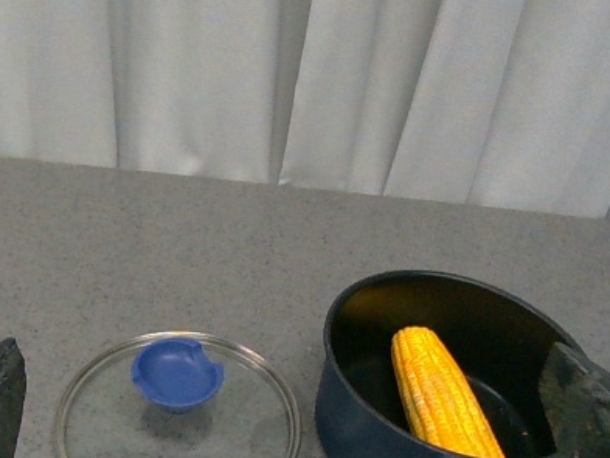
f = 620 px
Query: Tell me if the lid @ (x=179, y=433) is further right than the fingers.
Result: no
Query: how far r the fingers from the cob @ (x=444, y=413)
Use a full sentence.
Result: The Euclidean distance from the gripper fingertips to the cob @ (x=444, y=413) is 314 mm.
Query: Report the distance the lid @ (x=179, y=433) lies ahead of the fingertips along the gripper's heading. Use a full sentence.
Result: Counting only the direction the gripper points, the lid @ (x=179, y=433) is ahead of the jaw tips by 223 mm.
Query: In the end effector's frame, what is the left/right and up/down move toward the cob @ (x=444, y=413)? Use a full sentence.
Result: Aligning the claw with the cob @ (x=444, y=413) in the gripper's own frame takes 127 mm right and 209 mm down.
